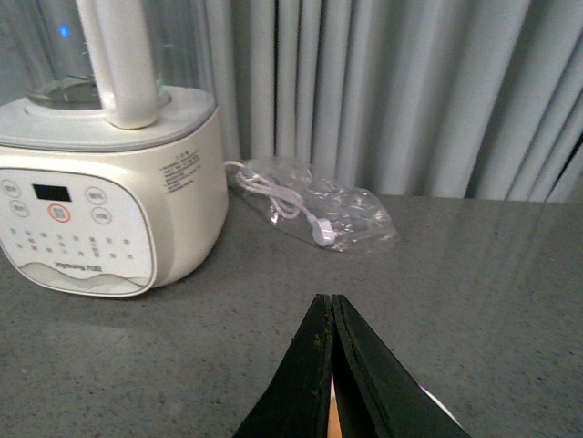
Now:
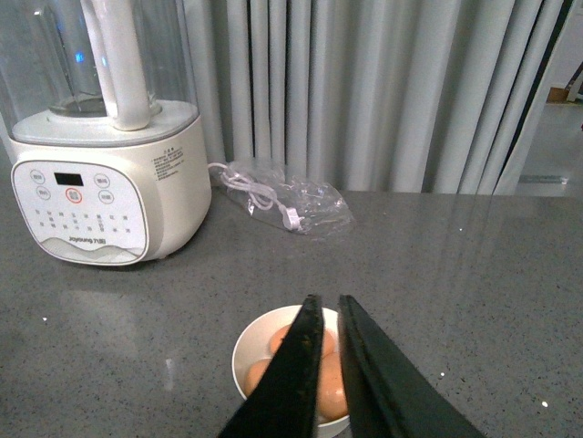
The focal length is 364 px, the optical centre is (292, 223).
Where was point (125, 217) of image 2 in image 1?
[126, 241]
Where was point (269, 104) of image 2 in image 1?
[295, 92]
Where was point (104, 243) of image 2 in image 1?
[99, 270]
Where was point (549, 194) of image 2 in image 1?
out of view
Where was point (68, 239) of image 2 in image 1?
[54, 265]
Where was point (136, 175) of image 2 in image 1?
[140, 189]
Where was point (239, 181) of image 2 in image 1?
[258, 182]
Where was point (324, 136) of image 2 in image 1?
[359, 131]
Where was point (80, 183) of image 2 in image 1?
[68, 198]
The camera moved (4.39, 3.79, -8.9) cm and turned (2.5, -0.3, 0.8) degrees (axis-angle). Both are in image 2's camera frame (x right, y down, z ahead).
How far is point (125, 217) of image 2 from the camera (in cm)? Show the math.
Same point in image 1: (126, 241)
Lens distortion: small
Corrected for the turn = (126, 241) rotated by (-2.5, 0.3, -0.8) degrees = (128, 259)
Disparity in y = 259 - 217 = 42 px
Pixels from centre = 259 - 223 = 36 px
Depth = (focal length * move down - pixels from centre * move ahead) / disparity = (364 * 3.79 - 36 * (-8.9)) / 42 = (1379.56 - (-320.4)) / 42 = 1699.96 / 42 = 40.5 cm
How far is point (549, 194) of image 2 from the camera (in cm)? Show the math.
Same point in image 1: out of view, so can't triangulate
Depth: about 66.9 cm
